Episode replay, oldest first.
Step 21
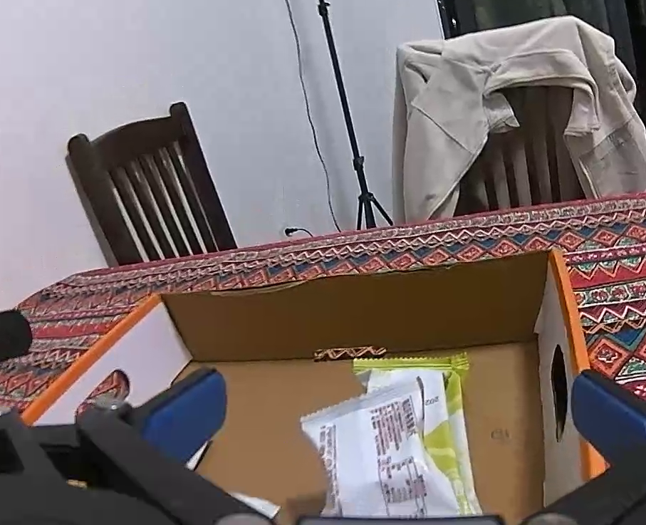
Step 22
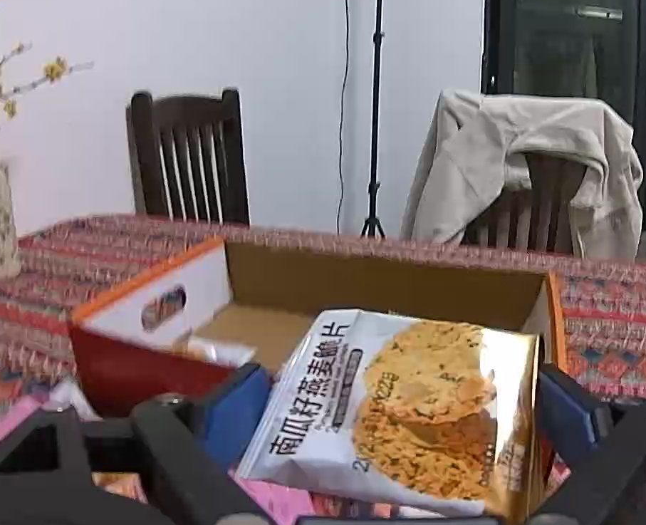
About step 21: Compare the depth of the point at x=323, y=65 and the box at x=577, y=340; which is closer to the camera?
Closer: the box at x=577, y=340
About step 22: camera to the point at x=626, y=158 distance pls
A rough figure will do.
The point at x=626, y=158 sits about 1.08 meters away.
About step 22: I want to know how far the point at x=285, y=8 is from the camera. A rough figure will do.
That's 1.54 meters.
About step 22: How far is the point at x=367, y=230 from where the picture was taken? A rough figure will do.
Around 2.08 meters.
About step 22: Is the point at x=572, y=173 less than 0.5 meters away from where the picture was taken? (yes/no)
No
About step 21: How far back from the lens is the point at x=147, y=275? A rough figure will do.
The depth is 0.76 meters.
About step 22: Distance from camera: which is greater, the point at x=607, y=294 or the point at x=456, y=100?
That would be the point at x=456, y=100.
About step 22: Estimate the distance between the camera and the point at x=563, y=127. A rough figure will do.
Approximately 1.14 meters.
